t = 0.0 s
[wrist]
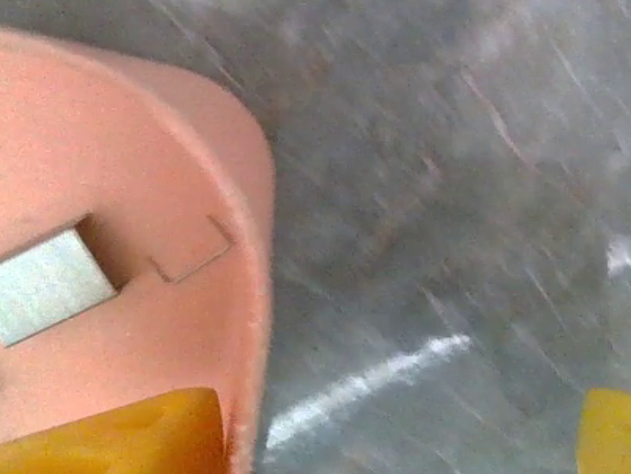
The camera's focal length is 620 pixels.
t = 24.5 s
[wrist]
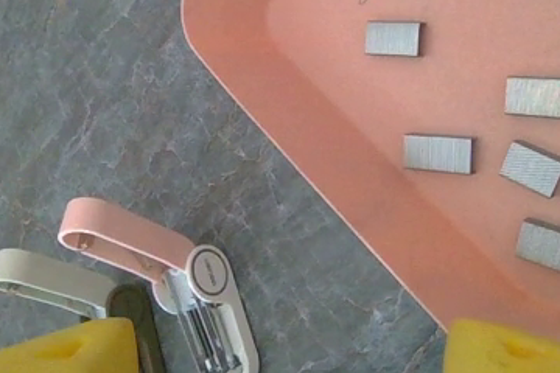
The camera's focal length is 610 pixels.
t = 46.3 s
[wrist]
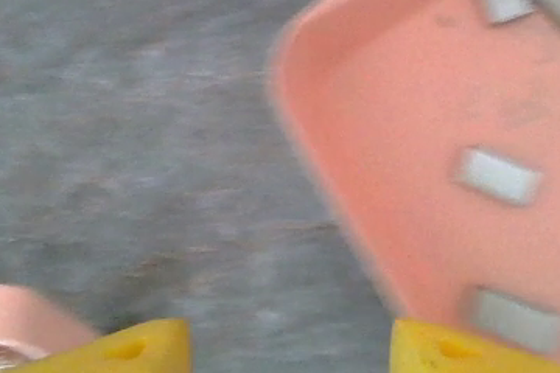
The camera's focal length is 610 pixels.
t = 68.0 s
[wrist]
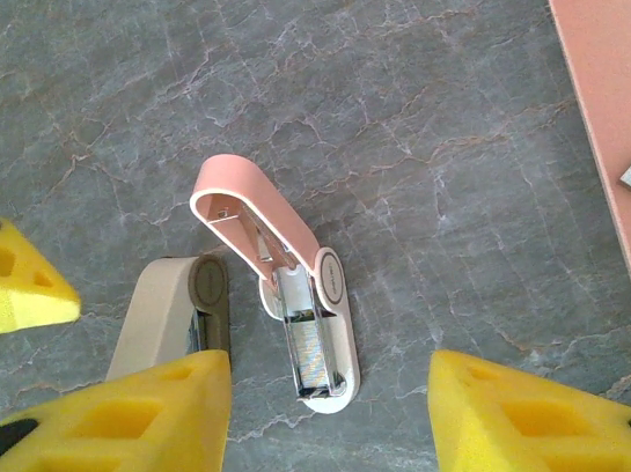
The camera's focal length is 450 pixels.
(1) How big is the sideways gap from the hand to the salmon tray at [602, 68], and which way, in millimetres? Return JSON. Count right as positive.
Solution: {"right_mm": 97}
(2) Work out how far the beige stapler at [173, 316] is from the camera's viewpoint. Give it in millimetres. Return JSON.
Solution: {"result_mm": 186}
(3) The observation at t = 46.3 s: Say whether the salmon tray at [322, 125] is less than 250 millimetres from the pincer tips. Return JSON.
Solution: {"result": true}
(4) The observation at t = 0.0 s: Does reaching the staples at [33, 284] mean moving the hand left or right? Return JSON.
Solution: {"result": "left"}
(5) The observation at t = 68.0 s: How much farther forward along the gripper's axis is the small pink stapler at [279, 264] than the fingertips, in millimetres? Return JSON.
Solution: {"result_mm": 82}
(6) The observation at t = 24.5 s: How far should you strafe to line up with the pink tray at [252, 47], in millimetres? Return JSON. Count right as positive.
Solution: {"right_mm": -16}
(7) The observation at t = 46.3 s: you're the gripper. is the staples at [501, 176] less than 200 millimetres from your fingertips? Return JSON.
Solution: {"result": true}
